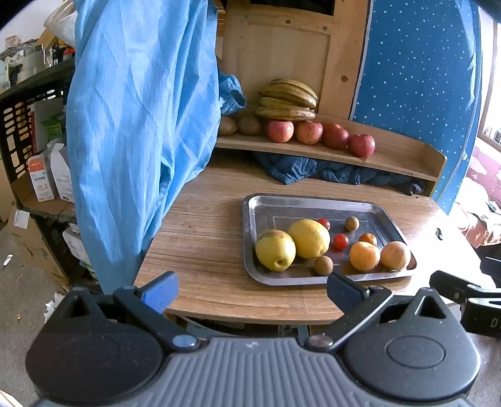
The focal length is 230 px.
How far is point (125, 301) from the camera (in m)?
0.077
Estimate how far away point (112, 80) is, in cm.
21.5
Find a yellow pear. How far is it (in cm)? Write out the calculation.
Location: (276, 254)
Endpoints: (257, 237), (292, 262)
Size in pixels = √((292 - 257)² + (262 - 237)²) = 43 px
Real size ≈ 5.4 cm
Distance = focal length · real size / size in pixels = 230 · 5.4 / 43 = 28.9 cm
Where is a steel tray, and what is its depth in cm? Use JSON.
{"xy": [250, 216], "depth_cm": 38.0}
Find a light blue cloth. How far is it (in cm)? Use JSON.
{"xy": [138, 125], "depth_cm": 26.7}
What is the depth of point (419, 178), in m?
0.526
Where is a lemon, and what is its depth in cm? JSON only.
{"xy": [309, 239], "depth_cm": 30.0}
